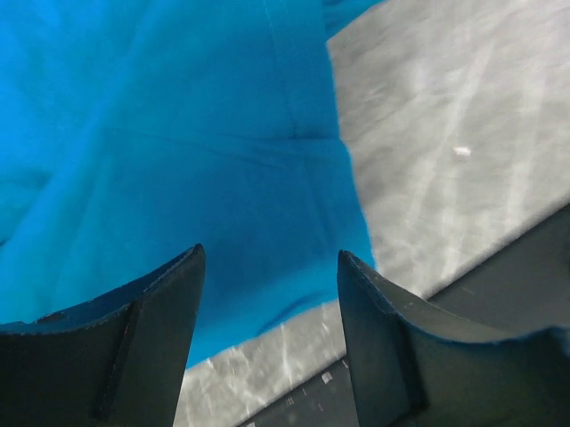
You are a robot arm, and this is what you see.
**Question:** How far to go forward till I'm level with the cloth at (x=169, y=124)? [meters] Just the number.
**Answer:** 0.032

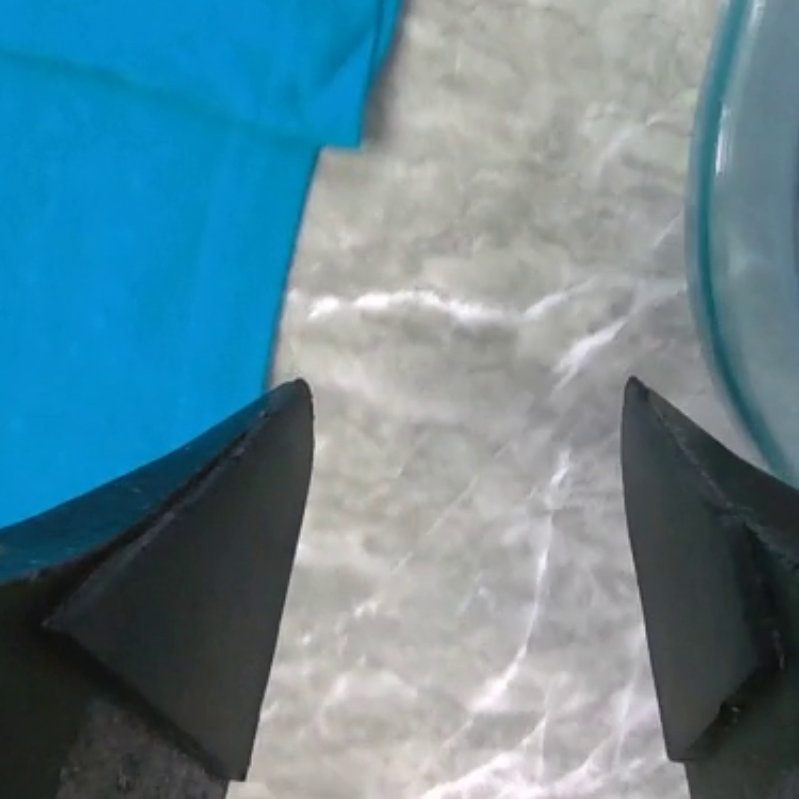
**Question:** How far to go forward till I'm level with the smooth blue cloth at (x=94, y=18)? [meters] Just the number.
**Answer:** 0.080

